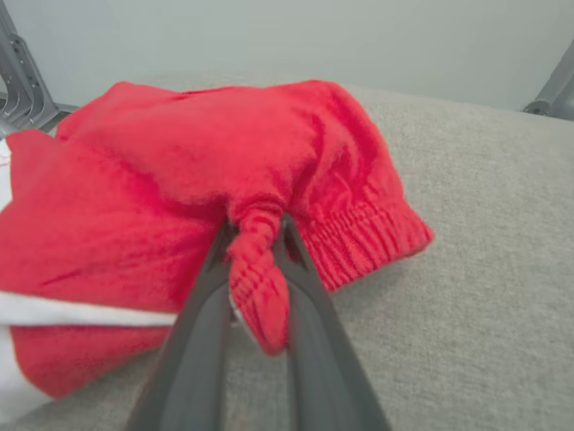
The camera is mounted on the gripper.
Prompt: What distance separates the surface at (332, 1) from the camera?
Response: ~48.5 cm.

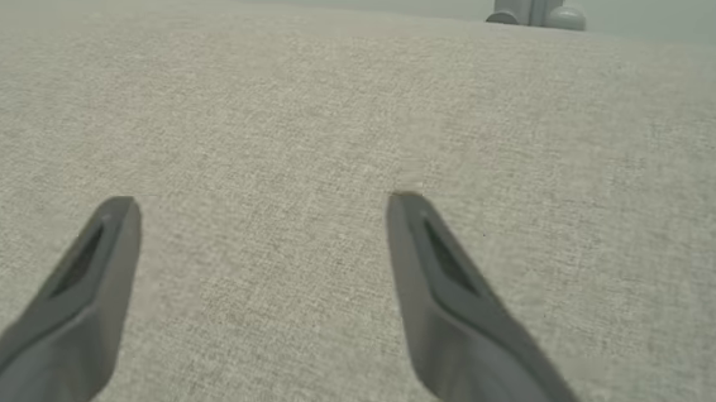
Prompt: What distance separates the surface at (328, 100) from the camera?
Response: ~32.0 cm.

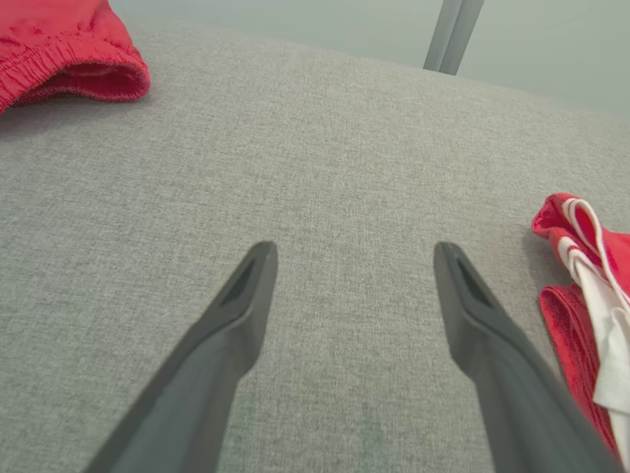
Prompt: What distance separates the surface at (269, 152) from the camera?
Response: ~23.9 cm.

